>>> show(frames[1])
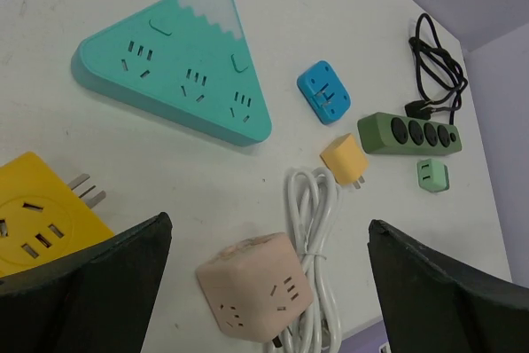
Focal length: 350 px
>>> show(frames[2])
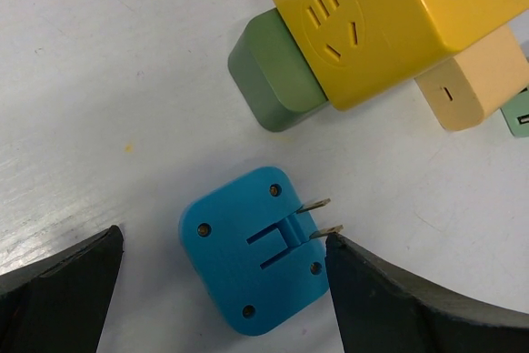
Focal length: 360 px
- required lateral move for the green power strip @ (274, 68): Right
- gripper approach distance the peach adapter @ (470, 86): 7.3 centimetres
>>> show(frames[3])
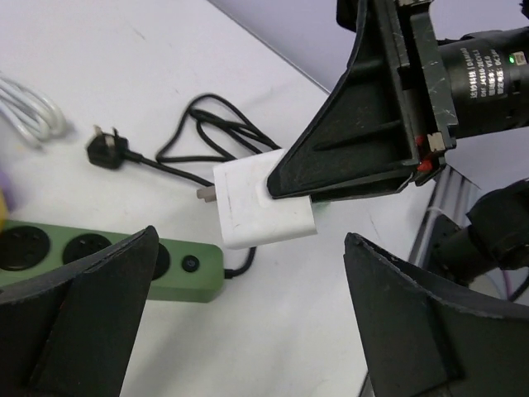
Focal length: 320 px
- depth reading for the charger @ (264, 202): 19.0 centimetres
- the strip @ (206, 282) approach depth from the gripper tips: 4.0 centimetres
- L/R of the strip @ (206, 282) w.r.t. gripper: Left
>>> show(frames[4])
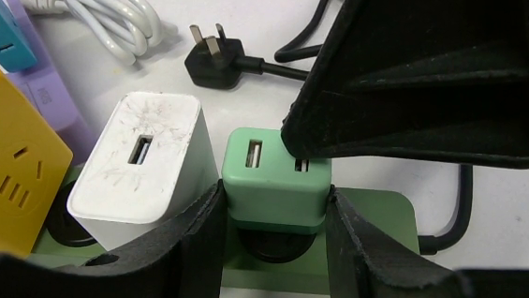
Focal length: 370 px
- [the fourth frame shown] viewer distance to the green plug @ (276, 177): 13.1 centimetres
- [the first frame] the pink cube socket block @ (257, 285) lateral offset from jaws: 1.0 centimetres to the left
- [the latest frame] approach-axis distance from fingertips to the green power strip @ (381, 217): 0.7 centimetres
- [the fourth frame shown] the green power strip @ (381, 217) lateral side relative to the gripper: Right
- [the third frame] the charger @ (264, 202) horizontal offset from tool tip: 0.6 centimetres to the right
